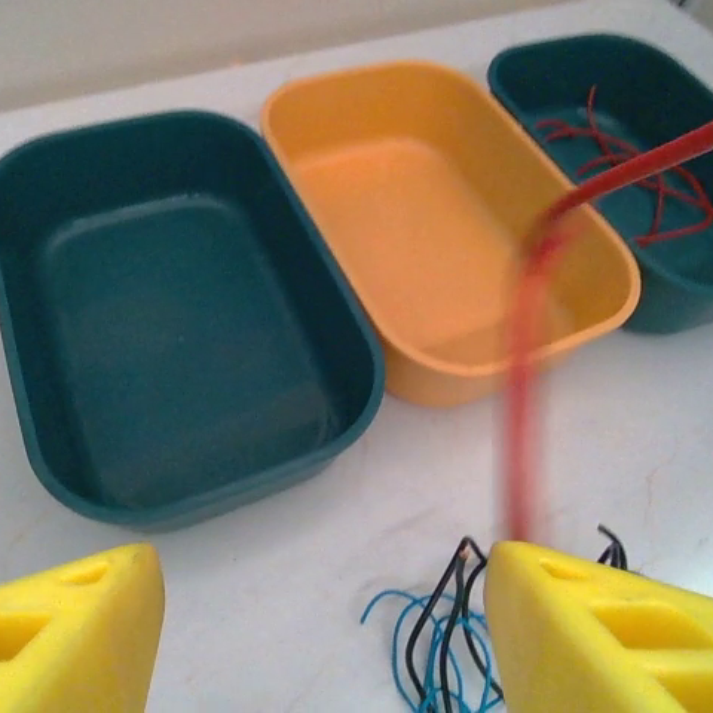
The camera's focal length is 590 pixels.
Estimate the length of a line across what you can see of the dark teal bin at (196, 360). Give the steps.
Real size ≈ 16.4 cm
Edge pixels: (6, 355), (343, 278)
Apparent size = sqrt((343 - 6)^2 + (355 - 278)^2) = 346 px
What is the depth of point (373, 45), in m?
0.53
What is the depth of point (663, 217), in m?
0.44
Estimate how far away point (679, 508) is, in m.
0.32
